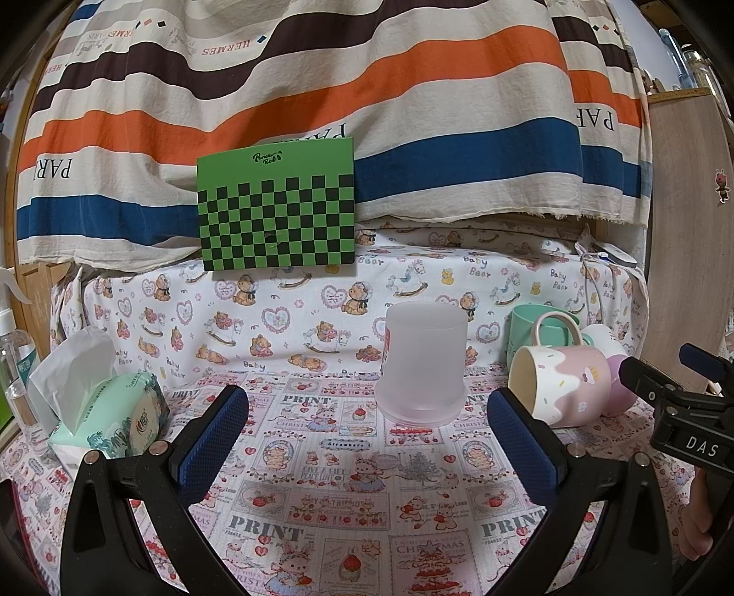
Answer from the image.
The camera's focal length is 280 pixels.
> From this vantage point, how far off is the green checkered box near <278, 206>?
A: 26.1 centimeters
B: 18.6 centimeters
A
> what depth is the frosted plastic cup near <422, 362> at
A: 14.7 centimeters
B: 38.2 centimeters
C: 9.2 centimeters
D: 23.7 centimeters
D
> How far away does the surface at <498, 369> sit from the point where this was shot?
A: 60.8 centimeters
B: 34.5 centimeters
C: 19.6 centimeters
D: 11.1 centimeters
B
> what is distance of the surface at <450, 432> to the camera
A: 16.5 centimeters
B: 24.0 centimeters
B
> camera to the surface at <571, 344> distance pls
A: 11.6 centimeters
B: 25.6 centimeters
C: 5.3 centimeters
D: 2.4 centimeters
B
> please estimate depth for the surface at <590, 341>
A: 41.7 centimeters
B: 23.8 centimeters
B
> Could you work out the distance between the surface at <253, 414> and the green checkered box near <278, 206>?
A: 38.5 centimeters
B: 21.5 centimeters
B
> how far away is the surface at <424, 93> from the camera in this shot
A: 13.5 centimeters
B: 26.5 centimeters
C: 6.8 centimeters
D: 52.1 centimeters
B
